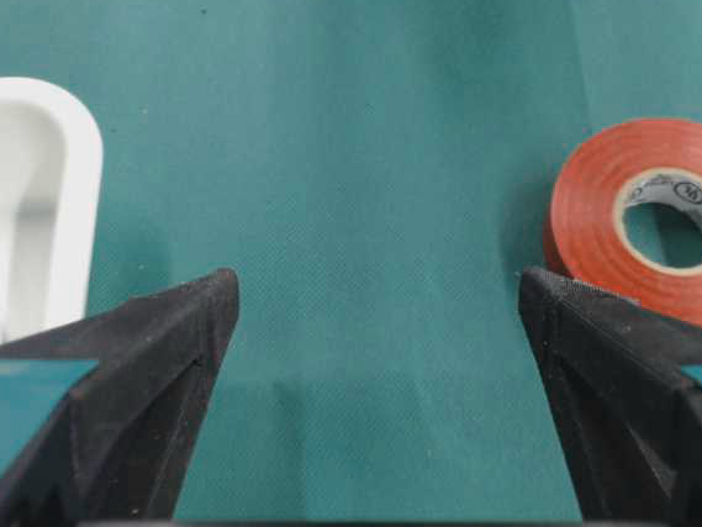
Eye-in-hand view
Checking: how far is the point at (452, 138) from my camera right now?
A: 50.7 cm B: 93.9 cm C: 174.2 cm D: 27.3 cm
D
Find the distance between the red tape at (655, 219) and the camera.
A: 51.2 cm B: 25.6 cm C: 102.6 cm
B
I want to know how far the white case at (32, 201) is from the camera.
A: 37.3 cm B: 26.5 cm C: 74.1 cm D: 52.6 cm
B
